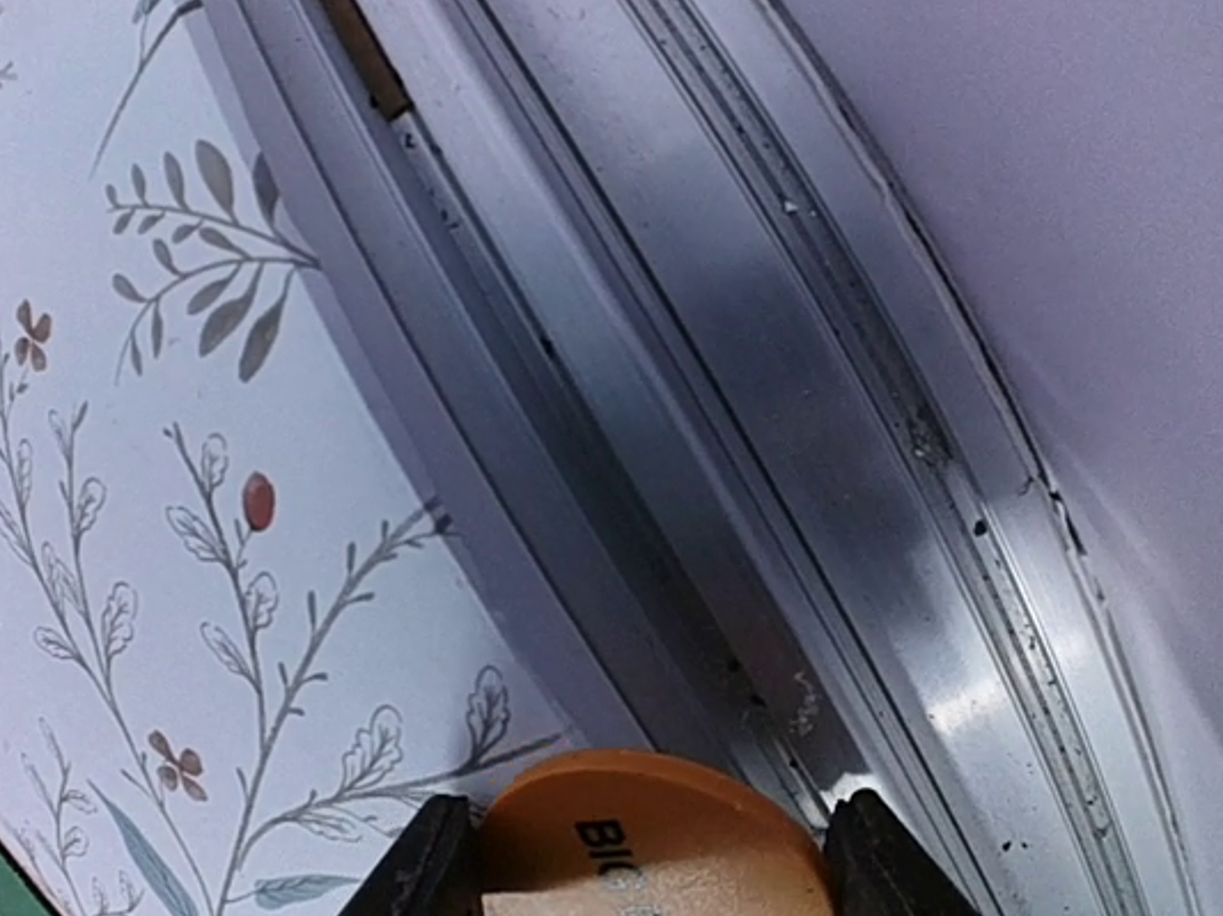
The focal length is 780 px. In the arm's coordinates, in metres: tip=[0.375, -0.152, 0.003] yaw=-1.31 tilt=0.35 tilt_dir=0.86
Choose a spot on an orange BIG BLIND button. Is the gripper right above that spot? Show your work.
Orange BIG BLIND button: pixel (639, 871)
Where the gripper would land: (656, 832)
Error right in the picture ≈ 0.002 m
Error up in the picture ≈ 0.007 m (measured parallel to the ground, though from here the point appears below the landing spot)
Picture right, in the arm's axes = (cos(yaw), sin(yaw)) = (cos(-1.31), sin(-1.31)) = (0.258, -0.966)
Picture up, in the arm's axes = (-sin(yaw), cos(yaw)) = (0.966, 0.258)
Move = error right · picture right + error up · picture up = 0.002 · (0.258, -0.966) + 0.007 · (0.966, 0.258) = (0.007, 0.000) m
New position = tip + move = (0.375, -0.152) + (0.007, 0.000) = (0.382, -0.152) m
Distance to move = √(0.007² + 0.000²) = 0.007 m
Lined up (within 0.02 m)? 0.007 < 0.02, so yes
